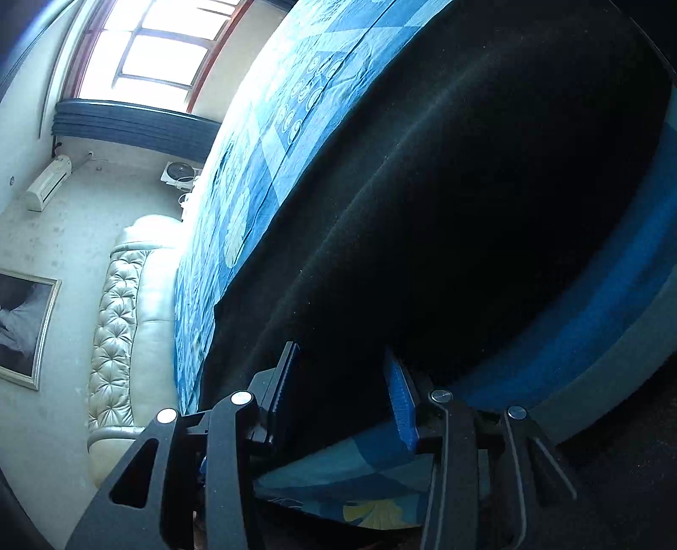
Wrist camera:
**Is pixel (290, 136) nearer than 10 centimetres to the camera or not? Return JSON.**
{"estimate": false}

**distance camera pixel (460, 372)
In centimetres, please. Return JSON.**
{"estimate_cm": 9.4}

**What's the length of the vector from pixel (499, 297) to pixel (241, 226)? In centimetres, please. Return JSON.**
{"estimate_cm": 35.9}

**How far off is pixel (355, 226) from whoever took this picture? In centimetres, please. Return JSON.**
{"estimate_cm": 10.1}

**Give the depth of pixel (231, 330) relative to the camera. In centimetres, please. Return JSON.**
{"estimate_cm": 28.9}

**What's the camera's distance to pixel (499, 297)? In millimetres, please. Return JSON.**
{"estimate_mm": 85}

